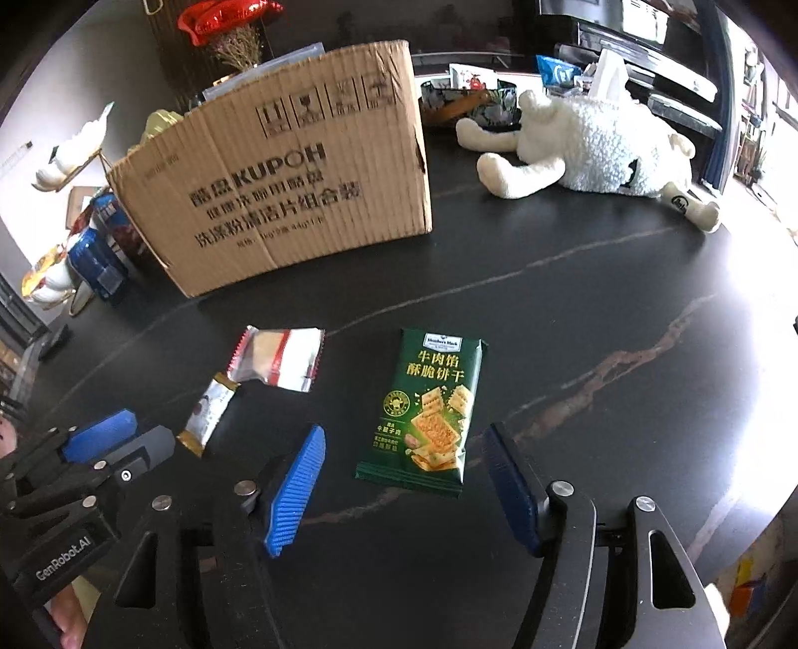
Q: If the image were wrongly displayed as its mirror image, which way would one look from the green cracker packet at [417, 449] to find the white plush toy, left or right?
a. left
b. right
A: a
Q: Reading the image from right to left, which do you come to first, the green cracker packet at [417, 449] or the white plush toy?
a. the green cracker packet
b. the white plush toy
A: b
Q: If they were matching objects, which would take up more pixels in this wrist-camera shot, the green cracker packet at [417, 449] or the white plush toy?
a. the green cracker packet
b. the white plush toy
A: a
Q: If someone wrongly assumed the green cracker packet at [417, 449] and the white plush toy were equally far from the camera, would they underestimate or overestimate how big the green cracker packet at [417, 449] is compared with the white plush toy?
a. underestimate
b. overestimate
A: b
